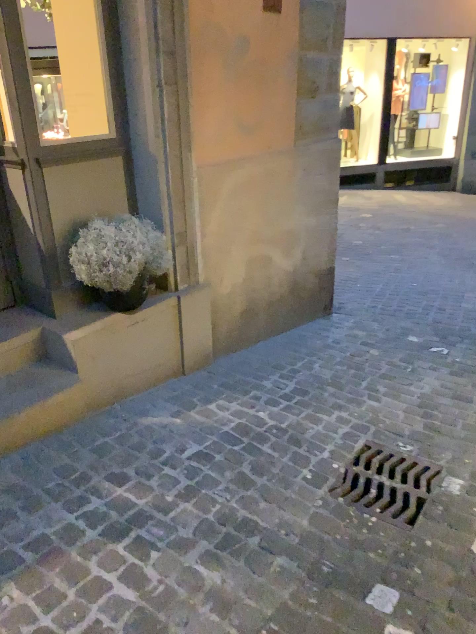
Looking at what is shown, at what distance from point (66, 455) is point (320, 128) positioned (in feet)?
8.61

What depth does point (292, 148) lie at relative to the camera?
339 centimetres

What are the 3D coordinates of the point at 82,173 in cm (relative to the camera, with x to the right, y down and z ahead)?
(-74, -65, 250)

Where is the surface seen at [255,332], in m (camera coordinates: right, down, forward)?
(0.12, 0.15, 3.56)

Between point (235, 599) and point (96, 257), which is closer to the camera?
point (235, 599)

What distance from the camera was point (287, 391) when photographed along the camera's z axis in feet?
9.74

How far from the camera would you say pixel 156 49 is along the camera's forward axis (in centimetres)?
245

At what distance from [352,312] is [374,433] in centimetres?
188

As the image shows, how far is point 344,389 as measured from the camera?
9.99 feet

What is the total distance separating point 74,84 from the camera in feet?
9.26

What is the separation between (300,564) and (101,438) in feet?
3.43

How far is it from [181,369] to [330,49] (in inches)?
90.9

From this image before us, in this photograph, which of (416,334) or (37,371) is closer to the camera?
(37,371)

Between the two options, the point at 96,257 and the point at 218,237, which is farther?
the point at 218,237

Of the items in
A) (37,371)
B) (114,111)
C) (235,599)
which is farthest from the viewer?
(114,111)

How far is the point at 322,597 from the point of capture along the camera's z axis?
1675mm

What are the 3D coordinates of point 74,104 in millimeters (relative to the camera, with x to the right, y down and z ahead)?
(-882, -1118, 2846)

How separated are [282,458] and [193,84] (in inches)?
73.2

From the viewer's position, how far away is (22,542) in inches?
69.7

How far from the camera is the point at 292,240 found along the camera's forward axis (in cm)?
364

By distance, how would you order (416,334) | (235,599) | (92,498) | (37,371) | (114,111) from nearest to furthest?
(235,599) < (92,498) < (37,371) < (114,111) < (416,334)

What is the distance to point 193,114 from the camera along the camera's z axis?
2.66 metres

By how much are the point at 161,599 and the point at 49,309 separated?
1.54 meters
